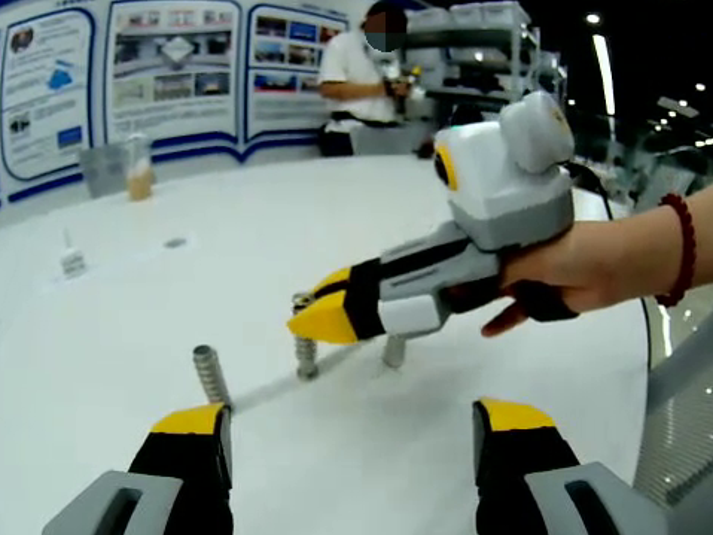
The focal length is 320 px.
What's the camera's distance to the spot at pixel <599, 313>?
Answer:
12.2 in
What's the camera's distance to the cup at pixel <137, 172>?
Answer:
25.0 in
What's the camera's distance to the spot at pixel <389, 379>?
Answer:
9.1 in
What's the camera's distance to the spot at pixel <590, 230>?
Answer:
5.6 in
What's the camera's distance to the spot at pixel <450, 82>?
Answer:
82.5 in
What's the camera's distance to the spot at pixel <103, 188>?
Answer:
44.2 in
How far off is the spot at pixel <173, 336> from whoever took this picture?
Answer:
9.9 in
